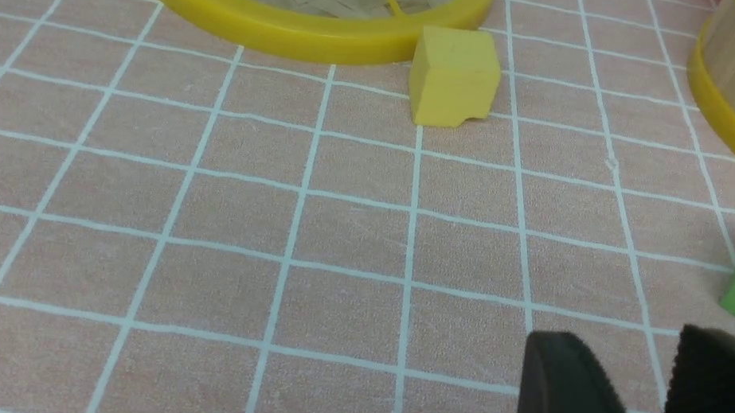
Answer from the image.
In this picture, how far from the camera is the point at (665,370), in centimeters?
approximately 27.4 cm

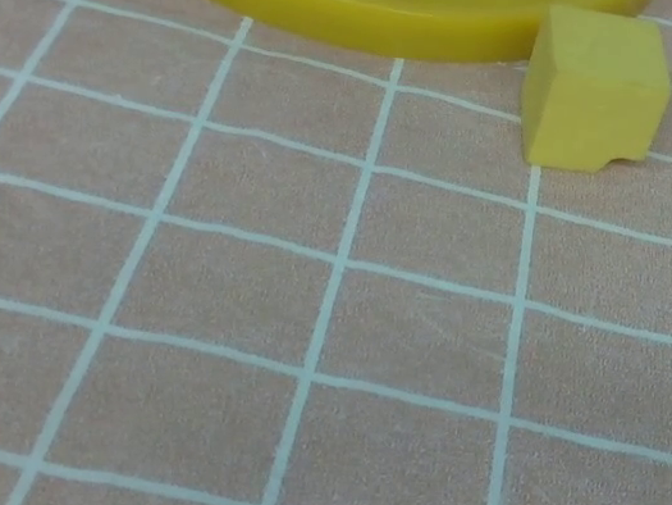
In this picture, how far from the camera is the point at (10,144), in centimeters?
approximately 31.0 cm

